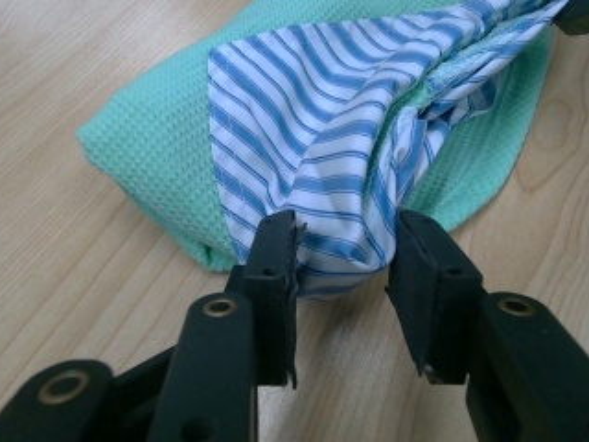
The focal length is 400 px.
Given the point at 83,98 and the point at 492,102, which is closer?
the point at 492,102

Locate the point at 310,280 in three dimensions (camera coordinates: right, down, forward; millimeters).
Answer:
(4, 14, 96)

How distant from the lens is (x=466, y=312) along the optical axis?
2.78 inches

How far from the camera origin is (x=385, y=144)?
0.100 metres

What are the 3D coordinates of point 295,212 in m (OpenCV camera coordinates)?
(0.000, -0.002, 0.101)

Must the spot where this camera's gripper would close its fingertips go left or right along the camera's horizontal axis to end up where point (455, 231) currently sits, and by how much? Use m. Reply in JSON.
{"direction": "right", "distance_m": 0.041}

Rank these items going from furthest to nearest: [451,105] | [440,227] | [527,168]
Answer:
[527,168] → [451,105] → [440,227]

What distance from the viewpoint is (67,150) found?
0.166 metres

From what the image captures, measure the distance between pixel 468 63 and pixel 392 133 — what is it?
30mm

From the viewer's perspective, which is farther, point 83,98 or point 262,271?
point 83,98

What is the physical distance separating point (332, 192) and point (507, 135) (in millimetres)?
84

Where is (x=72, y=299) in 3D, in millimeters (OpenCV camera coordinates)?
(-76, 27, 137)

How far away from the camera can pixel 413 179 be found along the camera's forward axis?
0.329ft

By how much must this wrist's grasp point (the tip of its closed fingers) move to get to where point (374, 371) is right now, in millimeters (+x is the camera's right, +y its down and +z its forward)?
(11, 38, 4)

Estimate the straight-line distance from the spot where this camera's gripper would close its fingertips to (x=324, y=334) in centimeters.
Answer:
3.0

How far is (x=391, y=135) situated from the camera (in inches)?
3.99

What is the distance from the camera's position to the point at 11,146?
170 millimetres

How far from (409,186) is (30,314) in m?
0.130

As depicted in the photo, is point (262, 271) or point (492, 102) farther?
point (492, 102)

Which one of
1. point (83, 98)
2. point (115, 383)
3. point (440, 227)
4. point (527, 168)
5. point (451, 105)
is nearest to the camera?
point (115, 383)

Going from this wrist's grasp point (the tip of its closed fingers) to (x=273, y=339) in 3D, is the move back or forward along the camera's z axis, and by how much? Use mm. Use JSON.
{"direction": "back", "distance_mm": 38}

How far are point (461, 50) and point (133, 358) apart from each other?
0.458 feet

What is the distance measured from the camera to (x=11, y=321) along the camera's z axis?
0.445 ft

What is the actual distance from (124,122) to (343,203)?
3.18 inches

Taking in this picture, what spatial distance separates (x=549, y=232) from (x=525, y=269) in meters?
0.016

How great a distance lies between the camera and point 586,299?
0.118 metres

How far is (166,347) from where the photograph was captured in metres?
0.126
